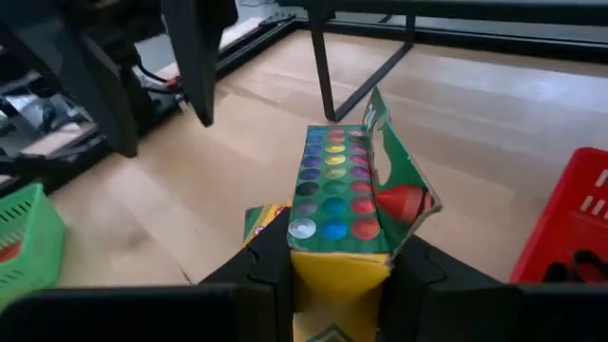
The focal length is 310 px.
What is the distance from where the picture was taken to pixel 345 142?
121 mm

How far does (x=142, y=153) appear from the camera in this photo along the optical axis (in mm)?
452

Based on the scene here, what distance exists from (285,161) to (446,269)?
31.1 cm

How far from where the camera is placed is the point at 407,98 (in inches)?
16.01

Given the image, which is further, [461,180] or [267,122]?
[267,122]

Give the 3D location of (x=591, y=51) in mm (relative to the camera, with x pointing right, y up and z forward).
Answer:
(352, 143, 374)

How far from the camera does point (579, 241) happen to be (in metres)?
0.230

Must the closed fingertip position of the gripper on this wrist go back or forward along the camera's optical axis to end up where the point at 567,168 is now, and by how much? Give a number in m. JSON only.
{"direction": "forward", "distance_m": 0.113}

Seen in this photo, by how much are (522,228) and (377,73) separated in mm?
291

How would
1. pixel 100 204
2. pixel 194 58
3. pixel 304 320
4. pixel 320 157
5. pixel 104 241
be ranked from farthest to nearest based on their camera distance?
pixel 100 204 > pixel 104 241 > pixel 194 58 > pixel 320 157 > pixel 304 320

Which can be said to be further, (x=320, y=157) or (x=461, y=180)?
(x=461, y=180)

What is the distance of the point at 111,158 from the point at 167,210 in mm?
179

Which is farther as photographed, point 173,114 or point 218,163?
point 173,114

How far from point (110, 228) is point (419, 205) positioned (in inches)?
15.08

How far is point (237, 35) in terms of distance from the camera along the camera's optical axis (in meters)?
0.655

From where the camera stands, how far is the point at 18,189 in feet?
1.388

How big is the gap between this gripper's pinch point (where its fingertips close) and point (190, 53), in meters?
0.095

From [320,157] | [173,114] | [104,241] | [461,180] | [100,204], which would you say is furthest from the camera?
[173,114]

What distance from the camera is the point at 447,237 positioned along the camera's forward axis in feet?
0.853

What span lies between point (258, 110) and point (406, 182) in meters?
0.407

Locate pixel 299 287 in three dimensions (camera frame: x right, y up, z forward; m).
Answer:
(-0.001, -0.030, 0.078)

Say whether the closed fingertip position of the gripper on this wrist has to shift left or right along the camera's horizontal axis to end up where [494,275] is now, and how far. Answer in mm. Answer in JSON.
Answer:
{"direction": "right", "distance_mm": 134}

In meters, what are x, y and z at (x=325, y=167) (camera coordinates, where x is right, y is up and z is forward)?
(0.008, 0.001, 0.107)

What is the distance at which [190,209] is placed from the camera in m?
0.349

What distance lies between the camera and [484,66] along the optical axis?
42.2 centimetres

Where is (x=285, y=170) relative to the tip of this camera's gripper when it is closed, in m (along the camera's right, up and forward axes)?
(-0.030, 0.017, 0.250)

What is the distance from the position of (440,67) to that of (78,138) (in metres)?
0.563
